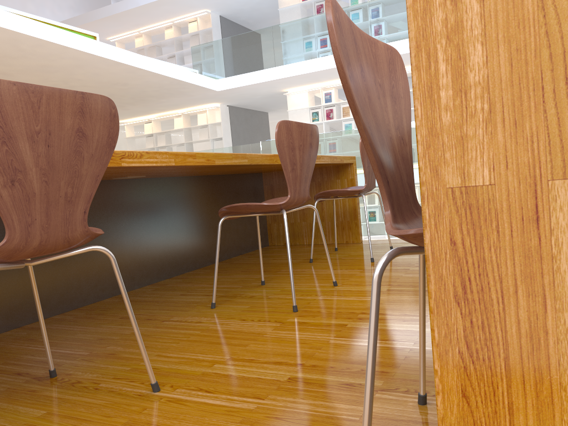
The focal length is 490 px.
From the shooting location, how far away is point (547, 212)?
0.25 m

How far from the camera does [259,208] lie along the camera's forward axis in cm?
185

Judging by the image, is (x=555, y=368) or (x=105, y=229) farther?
(x=105, y=229)

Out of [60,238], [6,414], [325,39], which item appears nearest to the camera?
[60,238]

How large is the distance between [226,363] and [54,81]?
8.26m

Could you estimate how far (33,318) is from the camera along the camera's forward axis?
197cm

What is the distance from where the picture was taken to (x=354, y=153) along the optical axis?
351cm

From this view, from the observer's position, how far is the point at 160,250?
2.66m

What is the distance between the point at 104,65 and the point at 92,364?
7.08 m

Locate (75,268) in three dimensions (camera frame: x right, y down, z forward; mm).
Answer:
(-918, 245, 2162)

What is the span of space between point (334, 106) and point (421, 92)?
32.3 feet

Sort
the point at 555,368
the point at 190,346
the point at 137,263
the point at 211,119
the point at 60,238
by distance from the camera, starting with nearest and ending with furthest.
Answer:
the point at 555,368, the point at 60,238, the point at 190,346, the point at 137,263, the point at 211,119

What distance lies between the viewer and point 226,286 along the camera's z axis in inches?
92.3

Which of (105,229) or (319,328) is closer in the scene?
(319,328)

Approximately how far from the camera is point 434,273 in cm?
27

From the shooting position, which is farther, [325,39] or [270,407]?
[325,39]

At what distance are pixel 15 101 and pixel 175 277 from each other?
1.94m

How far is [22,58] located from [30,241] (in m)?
7.31

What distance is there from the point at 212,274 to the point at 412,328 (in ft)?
4.80

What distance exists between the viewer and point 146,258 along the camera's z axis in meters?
2.56

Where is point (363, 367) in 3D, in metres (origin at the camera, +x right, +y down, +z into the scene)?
(0.19, 0.38, 1.20)

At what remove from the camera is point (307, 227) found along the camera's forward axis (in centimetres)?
359

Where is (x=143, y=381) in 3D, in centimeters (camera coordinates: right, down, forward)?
(-35, 42, 124)
